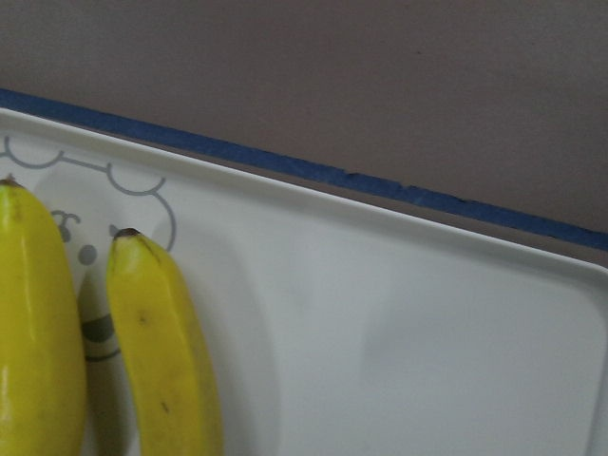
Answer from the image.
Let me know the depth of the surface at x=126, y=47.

I'd estimate 24.0 cm.

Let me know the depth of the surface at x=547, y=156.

I'd estimate 24.8 cm.

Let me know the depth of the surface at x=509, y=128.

I'd estimate 24.8 cm.

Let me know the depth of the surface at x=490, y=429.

I'd estimate 22.7 cm.

